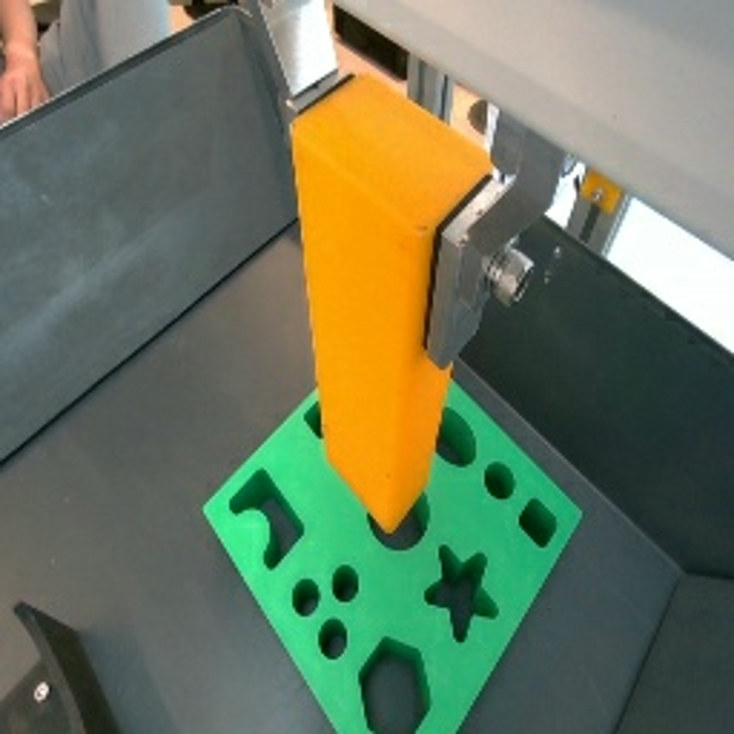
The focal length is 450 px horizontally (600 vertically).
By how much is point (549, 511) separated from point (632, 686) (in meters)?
0.121

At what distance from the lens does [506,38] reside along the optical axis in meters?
0.073

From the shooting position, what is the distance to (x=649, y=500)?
0.400 metres

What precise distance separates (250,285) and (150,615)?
0.298 m

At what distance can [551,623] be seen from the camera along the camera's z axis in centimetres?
38.0

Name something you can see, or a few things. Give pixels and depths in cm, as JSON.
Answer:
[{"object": "green board", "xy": [399, 560], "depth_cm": 35.7}]

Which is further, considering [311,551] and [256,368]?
[256,368]

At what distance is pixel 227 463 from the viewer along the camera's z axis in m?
0.452

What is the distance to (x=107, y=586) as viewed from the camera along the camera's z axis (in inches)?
15.72

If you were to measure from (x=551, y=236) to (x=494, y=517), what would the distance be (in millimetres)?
190

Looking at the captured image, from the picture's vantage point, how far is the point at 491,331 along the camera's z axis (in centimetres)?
46.4

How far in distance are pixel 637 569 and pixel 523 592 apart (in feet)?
0.447

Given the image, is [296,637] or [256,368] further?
[256,368]

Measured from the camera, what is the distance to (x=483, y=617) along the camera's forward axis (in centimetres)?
33.7

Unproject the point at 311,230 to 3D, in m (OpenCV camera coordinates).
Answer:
(-0.015, -0.033, 0.144)

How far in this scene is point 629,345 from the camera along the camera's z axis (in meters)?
0.371

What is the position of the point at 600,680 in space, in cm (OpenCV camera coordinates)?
(19.7, 19.2, 36.1)

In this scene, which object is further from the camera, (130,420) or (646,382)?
(130,420)
